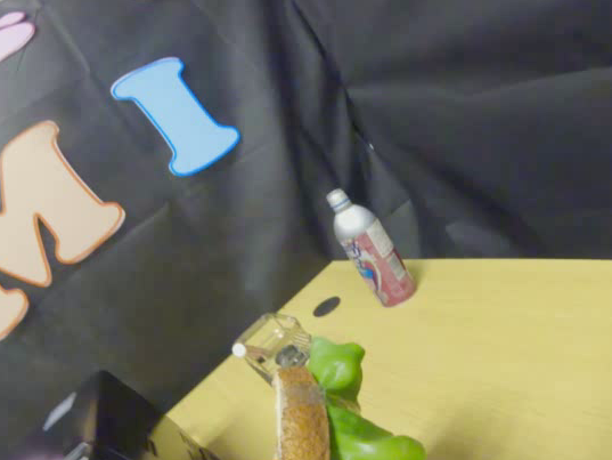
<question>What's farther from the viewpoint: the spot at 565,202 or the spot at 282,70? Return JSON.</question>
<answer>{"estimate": "spot at 282,70"}</answer>
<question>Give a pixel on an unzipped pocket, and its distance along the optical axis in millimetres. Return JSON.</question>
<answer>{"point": null, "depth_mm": null}</answer>
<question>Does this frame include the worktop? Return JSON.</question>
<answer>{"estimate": true}</answer>
